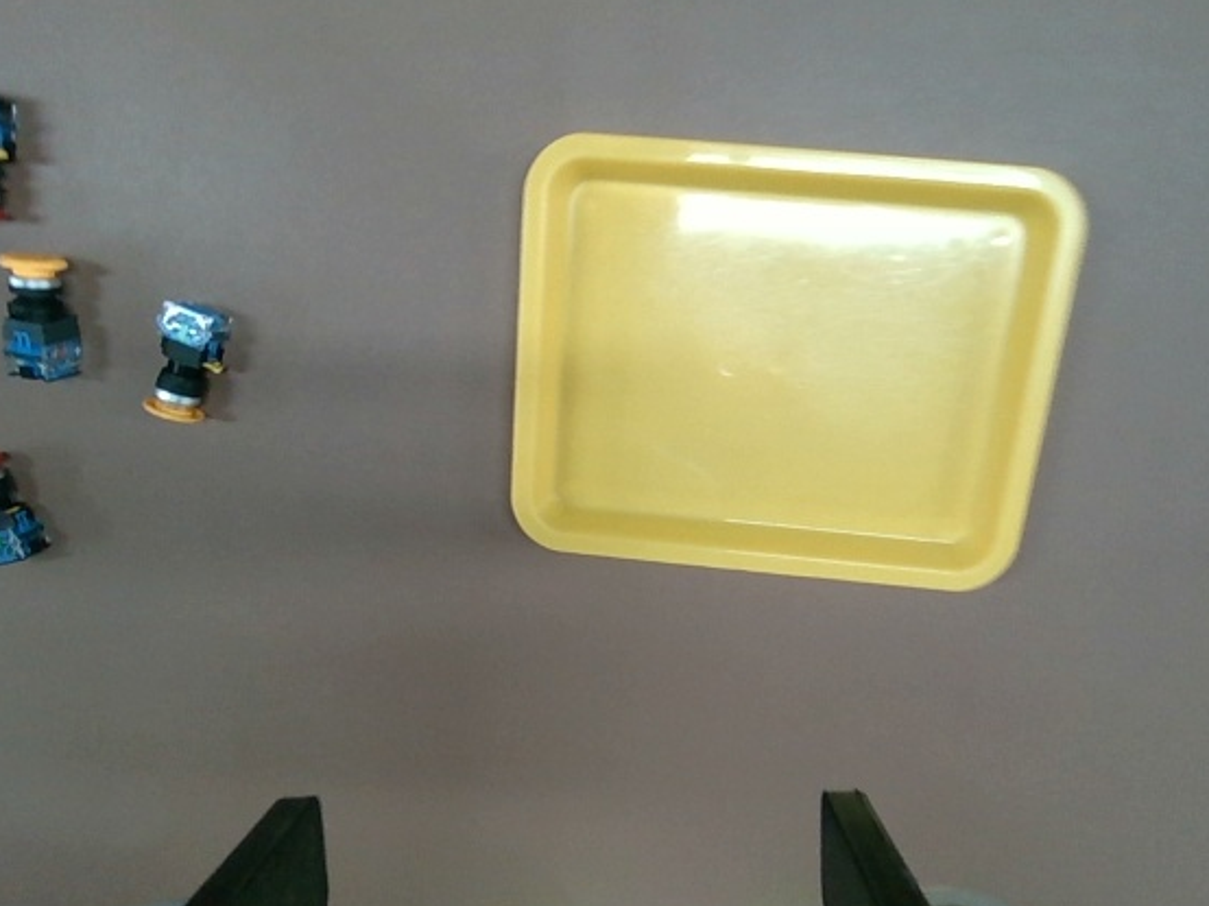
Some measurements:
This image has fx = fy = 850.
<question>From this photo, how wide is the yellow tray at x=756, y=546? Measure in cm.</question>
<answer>Approximately 33 cm</answer>
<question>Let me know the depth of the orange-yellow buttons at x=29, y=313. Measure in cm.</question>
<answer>Approximately 55 cm</answer>
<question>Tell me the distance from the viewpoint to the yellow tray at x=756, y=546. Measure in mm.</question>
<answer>Approximately 567 mm</answer>
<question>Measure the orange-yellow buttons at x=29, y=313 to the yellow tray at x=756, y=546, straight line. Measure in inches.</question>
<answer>Approximately 20 in</answer>
